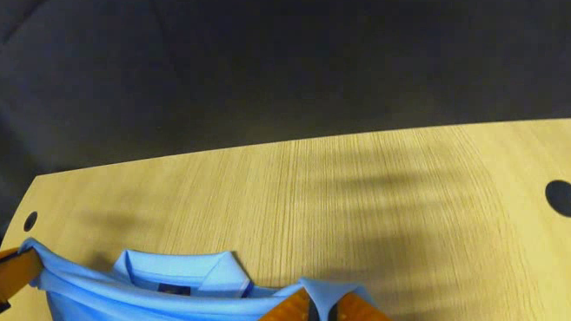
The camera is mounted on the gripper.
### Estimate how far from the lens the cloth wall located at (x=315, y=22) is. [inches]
7.5 inches

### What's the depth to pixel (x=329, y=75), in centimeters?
23.8 centimeters

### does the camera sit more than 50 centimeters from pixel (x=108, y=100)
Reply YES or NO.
NO

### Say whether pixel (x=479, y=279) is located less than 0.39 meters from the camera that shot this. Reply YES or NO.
YES

